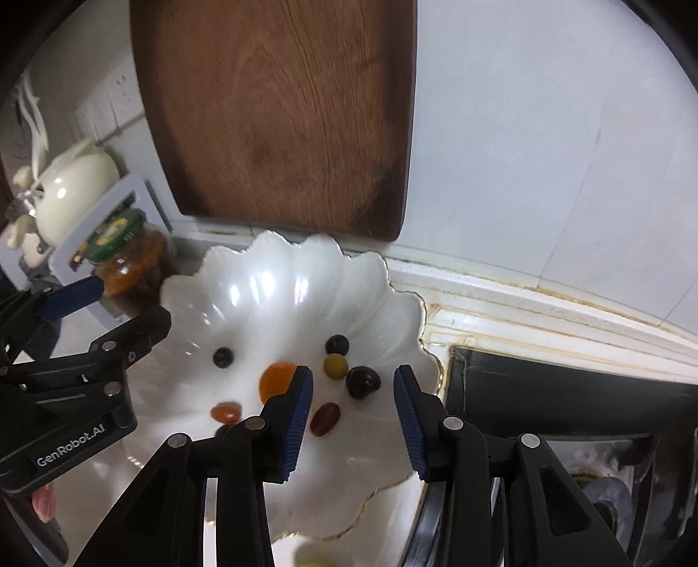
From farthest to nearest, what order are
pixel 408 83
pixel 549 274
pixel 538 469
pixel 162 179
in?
1. pixel 162 179
2. pixel 549 274
3. pixel 408 83
4. pixel 538 469

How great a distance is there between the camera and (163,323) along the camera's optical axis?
12.3cm

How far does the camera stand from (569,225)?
17.7 centimetres

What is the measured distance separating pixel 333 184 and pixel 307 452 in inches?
8.58

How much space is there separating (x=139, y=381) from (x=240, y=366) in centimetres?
11.0

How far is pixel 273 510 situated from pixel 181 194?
0.327 m

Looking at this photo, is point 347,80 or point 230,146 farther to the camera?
point 230,146

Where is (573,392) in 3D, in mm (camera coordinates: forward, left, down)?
(205, -238, 100)

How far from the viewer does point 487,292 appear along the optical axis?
256 mm

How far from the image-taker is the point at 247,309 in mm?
282

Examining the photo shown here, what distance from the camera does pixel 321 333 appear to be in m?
0.271

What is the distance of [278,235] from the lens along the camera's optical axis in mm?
275

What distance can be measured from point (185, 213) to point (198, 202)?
39mm

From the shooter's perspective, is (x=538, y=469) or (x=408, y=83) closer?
(x=538, y=469)

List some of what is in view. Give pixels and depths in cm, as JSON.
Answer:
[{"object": "orange mandarin", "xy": [277, 380], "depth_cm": 20.4}, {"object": "dark plum", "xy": [363, 382], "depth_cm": 21.3}, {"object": "white scalloped bowl", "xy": [271, 279], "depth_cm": 28.6}]

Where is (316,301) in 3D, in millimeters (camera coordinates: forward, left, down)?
(284, 38, 1)

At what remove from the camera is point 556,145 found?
133 mm

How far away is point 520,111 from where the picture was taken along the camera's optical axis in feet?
0.419
